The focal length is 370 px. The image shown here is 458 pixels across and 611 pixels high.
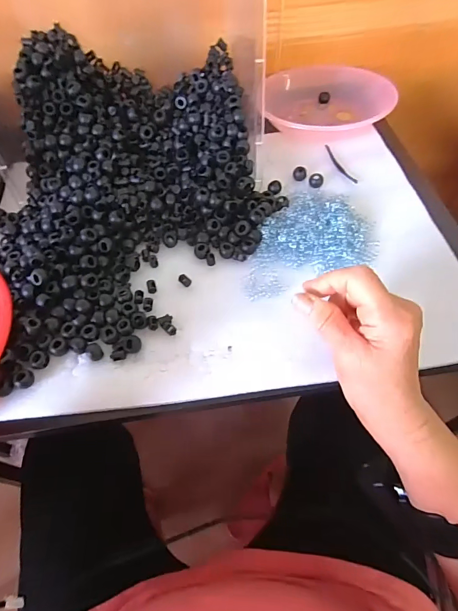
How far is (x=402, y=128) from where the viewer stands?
2.652 feet

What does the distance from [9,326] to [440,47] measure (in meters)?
0.84

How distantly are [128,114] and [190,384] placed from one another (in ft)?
1.12

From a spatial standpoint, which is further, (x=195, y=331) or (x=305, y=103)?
(x=305, y=103)

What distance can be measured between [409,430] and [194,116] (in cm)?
39.8

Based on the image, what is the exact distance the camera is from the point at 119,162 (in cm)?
42.6

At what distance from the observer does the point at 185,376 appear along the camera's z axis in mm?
345

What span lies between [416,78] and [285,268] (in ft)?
2.00

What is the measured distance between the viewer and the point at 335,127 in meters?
0.52

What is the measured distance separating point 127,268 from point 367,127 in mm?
379

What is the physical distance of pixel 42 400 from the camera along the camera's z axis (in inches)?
13.11

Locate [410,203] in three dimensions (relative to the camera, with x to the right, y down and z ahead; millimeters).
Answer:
(206, -116, 429)

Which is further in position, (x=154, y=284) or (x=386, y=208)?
(x=386, y=208)

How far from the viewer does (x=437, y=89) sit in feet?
2.41

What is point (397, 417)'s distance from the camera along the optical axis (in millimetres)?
260

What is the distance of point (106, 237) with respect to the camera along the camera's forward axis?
0.40 metres

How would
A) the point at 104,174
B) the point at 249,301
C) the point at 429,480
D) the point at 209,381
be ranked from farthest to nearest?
1. the point at 104,174
2. the point at 249,301
3. the point at 209,381
4. the point at 429,480

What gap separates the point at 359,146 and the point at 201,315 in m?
0.32

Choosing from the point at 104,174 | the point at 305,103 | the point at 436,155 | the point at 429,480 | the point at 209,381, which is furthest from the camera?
the point at 436,155

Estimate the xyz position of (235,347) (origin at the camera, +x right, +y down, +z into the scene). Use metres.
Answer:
(0.006, 0.041, 0.355)

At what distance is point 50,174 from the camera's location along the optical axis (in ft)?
1.39

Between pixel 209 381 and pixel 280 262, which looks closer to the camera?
pixel 209 381

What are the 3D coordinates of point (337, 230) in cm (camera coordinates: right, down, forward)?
(11.7, -8.1, 40.1)
